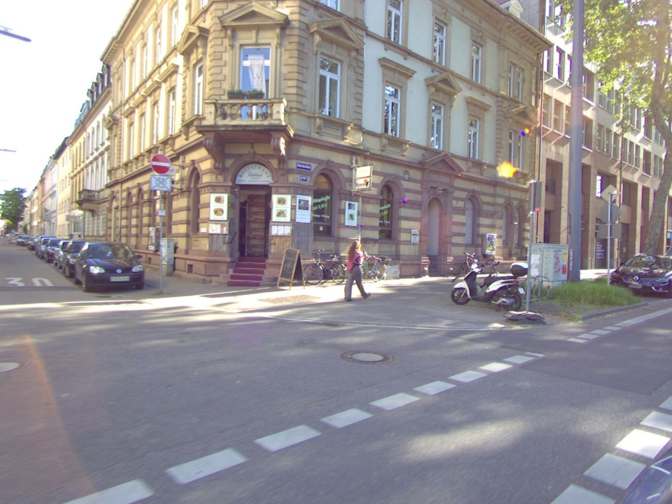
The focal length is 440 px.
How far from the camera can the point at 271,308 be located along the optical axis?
10.3 m

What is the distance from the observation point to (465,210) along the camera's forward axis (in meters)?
22.2

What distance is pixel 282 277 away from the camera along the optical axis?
48.8ft

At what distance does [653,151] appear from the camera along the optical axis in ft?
142

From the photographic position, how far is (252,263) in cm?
1523

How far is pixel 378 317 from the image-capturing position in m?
9.29

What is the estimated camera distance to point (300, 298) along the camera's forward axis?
1176 centimetres

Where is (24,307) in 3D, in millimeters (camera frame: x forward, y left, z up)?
(8938, 6567, -1122)

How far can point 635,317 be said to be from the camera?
413 inches

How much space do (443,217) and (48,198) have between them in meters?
70.2

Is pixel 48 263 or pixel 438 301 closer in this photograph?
pixel 438 301

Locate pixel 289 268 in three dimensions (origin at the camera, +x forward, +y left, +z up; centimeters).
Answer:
(1419, 151, -50)

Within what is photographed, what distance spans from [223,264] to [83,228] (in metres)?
30.3

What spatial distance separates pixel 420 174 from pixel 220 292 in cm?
1085

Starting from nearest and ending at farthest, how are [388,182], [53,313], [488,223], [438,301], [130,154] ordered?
[53,313], [438,301], [388,182], [488,223], [130,154]

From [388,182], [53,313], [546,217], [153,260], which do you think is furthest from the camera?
[546,217]

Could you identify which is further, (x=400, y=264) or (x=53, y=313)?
(x=400, y=264)

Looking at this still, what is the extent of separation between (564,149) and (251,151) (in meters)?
23.1

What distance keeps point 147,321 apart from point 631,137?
140 feet

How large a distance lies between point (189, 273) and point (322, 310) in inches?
319

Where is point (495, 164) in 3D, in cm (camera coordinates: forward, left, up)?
(2404, -848, 450)

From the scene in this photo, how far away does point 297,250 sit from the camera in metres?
14.0

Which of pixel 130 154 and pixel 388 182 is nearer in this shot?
pixel 388 182
